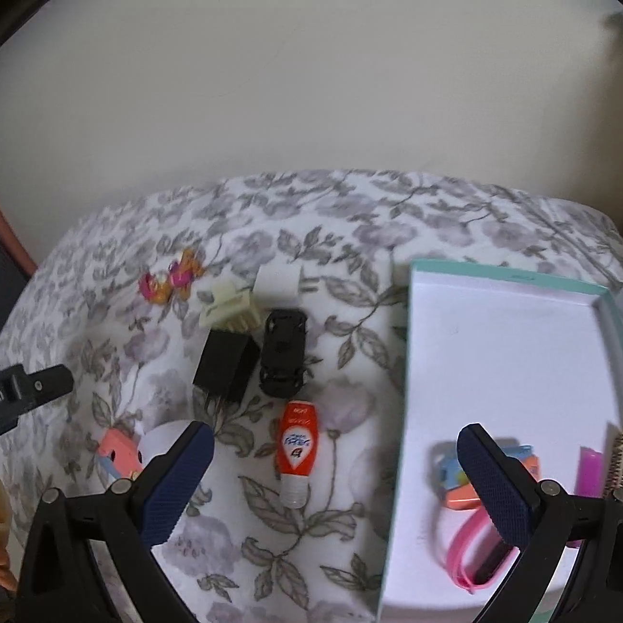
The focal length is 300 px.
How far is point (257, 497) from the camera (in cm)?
18.8
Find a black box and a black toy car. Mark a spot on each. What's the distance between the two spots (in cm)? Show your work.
Black box: at (225, 363), depth ≈ 21.9 cm
Black toy car: at (285, 351), depth ≈ 22.4 cm
Difference in the image plane ≈ 4.9 cm
Depth difference = 22.4 − 21.9 = 0.5 cm
Total distance = √(difference in the image plane² + depth difference²) = √(4.9² + 0.5²) = 4.9 cm
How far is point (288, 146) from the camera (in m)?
0.399
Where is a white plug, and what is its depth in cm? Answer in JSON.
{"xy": [279, 283], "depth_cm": 25.8}
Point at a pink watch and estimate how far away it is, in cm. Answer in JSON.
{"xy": [471, 551], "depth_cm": 14.5}
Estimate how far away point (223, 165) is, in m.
0.440
